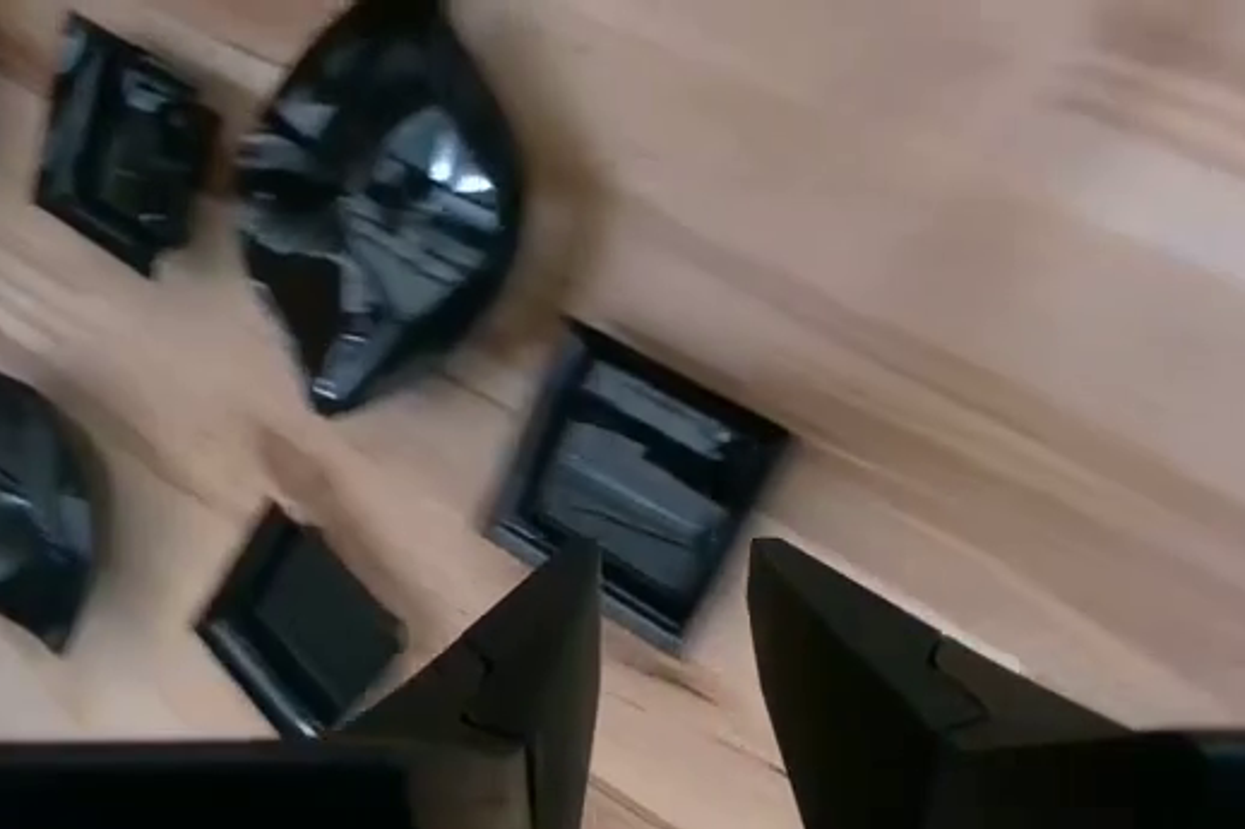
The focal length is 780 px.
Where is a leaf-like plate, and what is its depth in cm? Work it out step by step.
Position in the image: (380, 205)
Edge pixels: (308, 49), (449, 341)
Apparent size = √((449 - 308)² + (341 - 49)²) = 324 px
True size ≈ 8.2 cm
Depth = focal length · true size / apparent size = 780 · 8.2 / 324 = 19.7 cm
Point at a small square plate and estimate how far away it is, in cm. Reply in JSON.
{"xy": [633, 491], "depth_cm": 18.8}
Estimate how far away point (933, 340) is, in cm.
17.2
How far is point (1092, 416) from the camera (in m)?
0.163
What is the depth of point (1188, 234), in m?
0.152
